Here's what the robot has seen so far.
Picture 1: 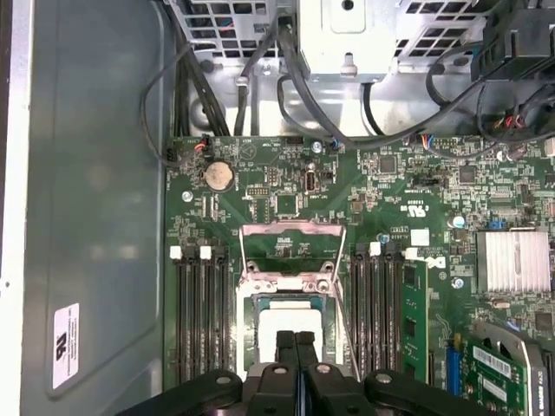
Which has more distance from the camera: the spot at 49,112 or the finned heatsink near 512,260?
The finned heatsink near 512,260

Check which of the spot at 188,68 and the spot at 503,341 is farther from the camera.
The spot at 188,68

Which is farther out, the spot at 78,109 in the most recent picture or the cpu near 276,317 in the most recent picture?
The cpu near 276,317 in the most recent picture

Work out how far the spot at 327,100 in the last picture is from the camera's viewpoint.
Around 26.8 centimeters

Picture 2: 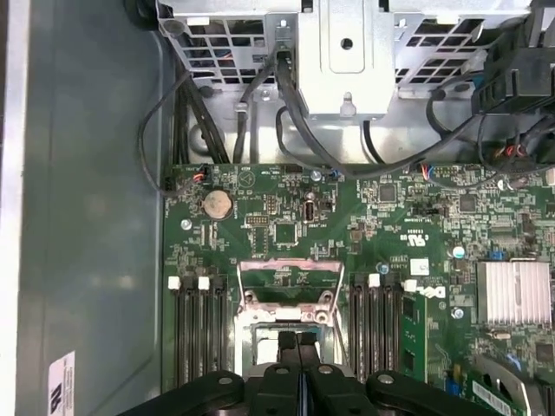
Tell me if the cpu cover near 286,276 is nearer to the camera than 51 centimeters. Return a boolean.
True

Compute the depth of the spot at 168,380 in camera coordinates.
Around 24.3 centimeters

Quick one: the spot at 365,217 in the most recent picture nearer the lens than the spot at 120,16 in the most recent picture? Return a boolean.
False

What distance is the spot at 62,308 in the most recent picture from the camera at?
Around 13.6 centimeters

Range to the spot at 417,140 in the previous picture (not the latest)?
Around 24.0 centimeters

